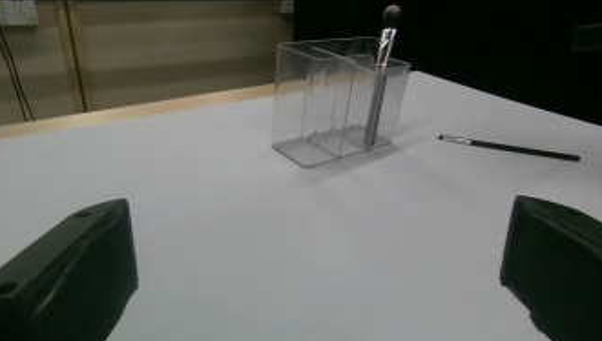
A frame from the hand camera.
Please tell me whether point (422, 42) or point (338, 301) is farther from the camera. point (422, 42)
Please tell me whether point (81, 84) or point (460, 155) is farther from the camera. point (81, 84)
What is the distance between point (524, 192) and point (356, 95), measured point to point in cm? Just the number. 17.9
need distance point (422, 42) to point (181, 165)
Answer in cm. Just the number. 106.7
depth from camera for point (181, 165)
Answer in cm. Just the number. 34.9
